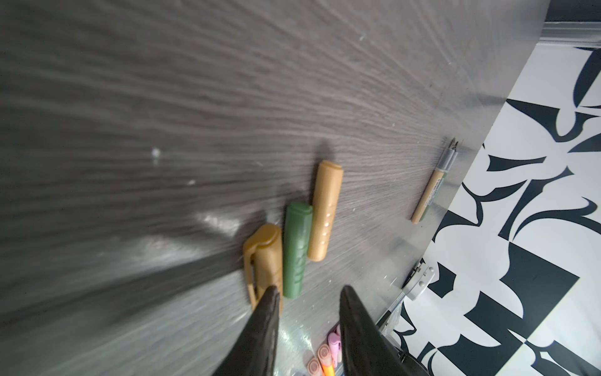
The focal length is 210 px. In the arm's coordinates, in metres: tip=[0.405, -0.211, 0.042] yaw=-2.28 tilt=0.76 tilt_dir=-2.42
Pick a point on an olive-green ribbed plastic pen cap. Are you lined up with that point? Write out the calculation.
Olive-green ribbed plastic pen cap: pixel (299, 212)
Spot straight below the gripper: (282, 274)
Offset right in the image ≈ 0.012 m
Offset up in the image ≈ 0.030 m
Image right, in the arm's axes = (cos(yaw), sin(yaw)) = (cos(-2.28), sin(-2.28)) = (-0.651, -0.759)
Image up, in the arm's axes = (-sin(yaw), cos(yaw)) = (0.759, -0.651)
Move = offset right × image right + offset up × image up = 0.012 × (-0.651, -0.759) + 0.030 × (0.759, -0.651) = (0.015, -0.029) m
New position = tip + move = (0.405, -0.211) + (0.015, -0.029) = (0.420, -0.240) m
Distance to move = √(0.015² + (-0.029)²) = 0.033 m
Lined up (within 0.02 m)? 0.033 ≥ 0.02, so no
